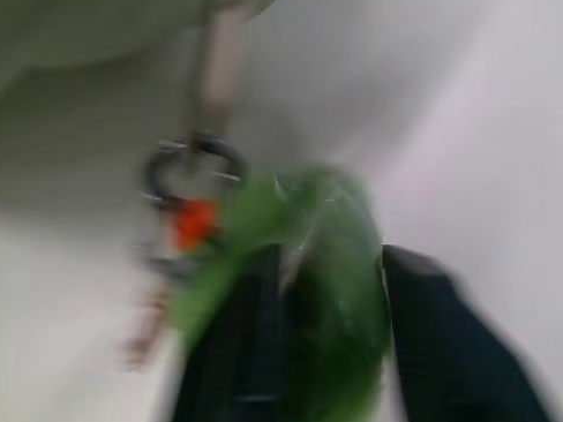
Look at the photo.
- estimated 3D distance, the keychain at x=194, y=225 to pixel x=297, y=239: 23 millimeters
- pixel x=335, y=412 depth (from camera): 80 millimeters
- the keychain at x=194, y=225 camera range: 100 millimeters
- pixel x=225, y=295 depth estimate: 79 millimeters
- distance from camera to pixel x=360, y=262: 90 millimeters
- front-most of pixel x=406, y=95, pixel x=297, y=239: Pixel x=297, y=239
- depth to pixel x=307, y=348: 82 millimeters
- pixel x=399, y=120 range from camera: 169 millimeters
